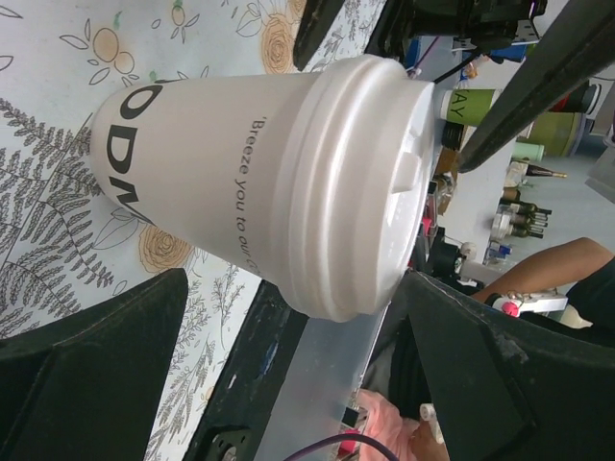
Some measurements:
Measured from the camera, the white lid located at [363, 139] is 94 millimeters away.
Measured sideways from the fingers, the position of the white lid located at [363, 139] is 17 millimeters to the right.
In camera coordinates, the cup located at [293, 175] has a depth of 97 millimeters.
